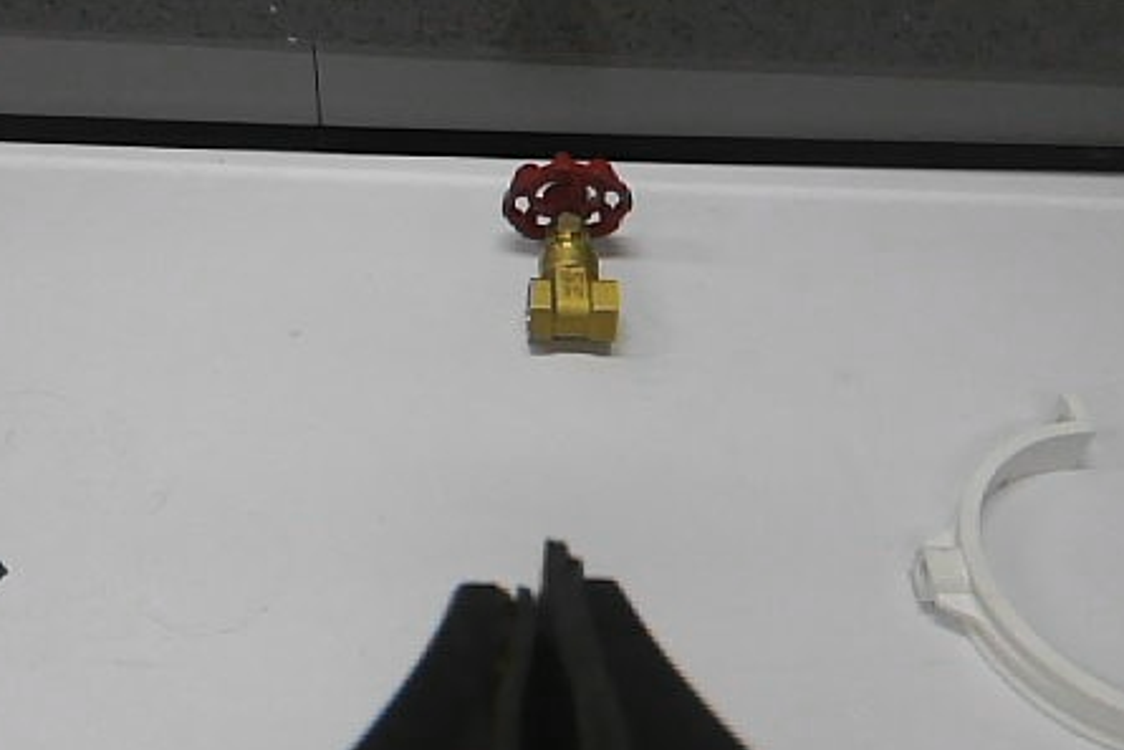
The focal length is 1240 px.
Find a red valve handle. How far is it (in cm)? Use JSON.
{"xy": [556, 188], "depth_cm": 49.2}
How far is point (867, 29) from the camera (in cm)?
51.1
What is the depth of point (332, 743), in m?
0.362
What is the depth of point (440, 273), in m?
0.505
